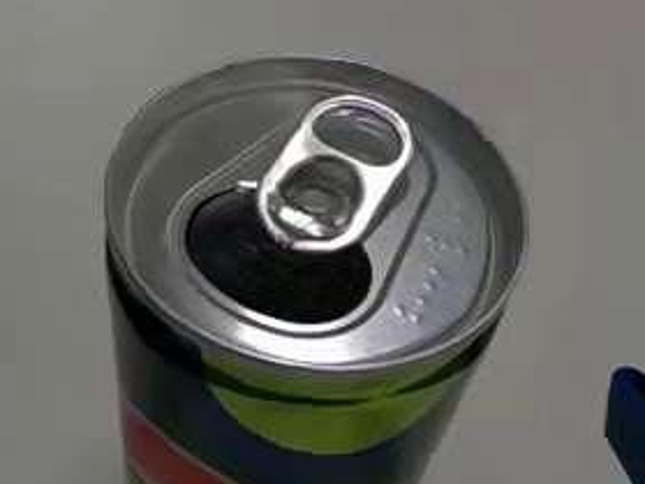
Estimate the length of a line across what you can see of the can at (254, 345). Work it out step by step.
True size ≈ 4.5 cm
Edges: (110, 279), (442, 431)
Size in the image = √((442 − 110)² + (431 − 279)²) = 365 px
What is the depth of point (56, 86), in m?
0.270
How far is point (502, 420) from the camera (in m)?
0.204
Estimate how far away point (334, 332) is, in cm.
9.7
